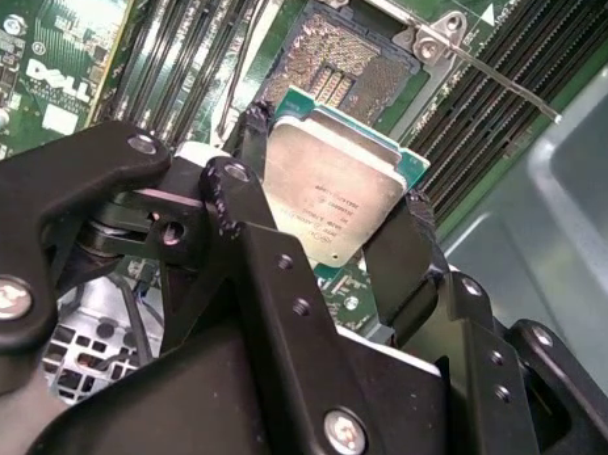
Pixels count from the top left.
[request] Which is at a greater distance from the camera, point (309, 46) or point (352, 176)?
[reply] It would be point (309, 46).
[request] Which is at a greater distance from the camera, point (146, 38) or point (368, 392)?
[reply] It would be point (146, 38).
[request] Kindly provide the distance between point (309, 46) and point (532, 113).
[reply] Looks like 0.10 meters.
[request] Guess how far point (532, 113) is from the lens.
[reply] 0.22 meters, roughly.
[request] what is distance of point (512, 197) to the camera
[reply] 0.23 meters or so.
[request] What's the length of the vector from point (352, 176) to point (512, 197)?
[reply] My estimate is 0.11 meters.
[request] Point (146, 104): more than 0.3 meters from the lens or not? Yes or no?
[reply] no
